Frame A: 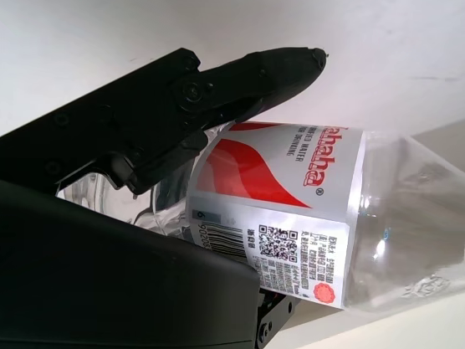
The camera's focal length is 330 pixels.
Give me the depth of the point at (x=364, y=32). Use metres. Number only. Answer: 0.283
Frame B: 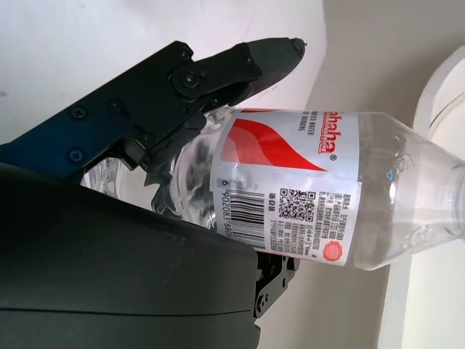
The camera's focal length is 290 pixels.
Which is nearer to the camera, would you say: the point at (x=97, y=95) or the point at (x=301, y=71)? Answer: point at (x=97, y=95)
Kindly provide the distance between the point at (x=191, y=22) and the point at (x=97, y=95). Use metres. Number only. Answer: 0.272
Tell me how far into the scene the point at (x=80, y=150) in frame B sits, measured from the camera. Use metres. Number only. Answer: 0.070
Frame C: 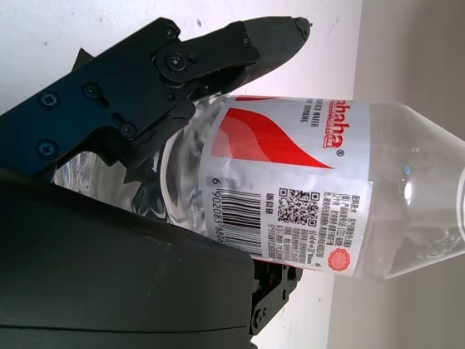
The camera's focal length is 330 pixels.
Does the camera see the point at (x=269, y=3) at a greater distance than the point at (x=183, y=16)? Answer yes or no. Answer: Yes.
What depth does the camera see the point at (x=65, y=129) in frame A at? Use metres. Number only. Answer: 0.072
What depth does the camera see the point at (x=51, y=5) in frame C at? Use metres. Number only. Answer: 0.136
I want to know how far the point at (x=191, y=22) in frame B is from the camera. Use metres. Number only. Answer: 0.305
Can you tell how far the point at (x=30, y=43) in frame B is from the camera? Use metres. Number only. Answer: 0.178
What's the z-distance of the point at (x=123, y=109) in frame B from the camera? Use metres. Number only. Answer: 0.076
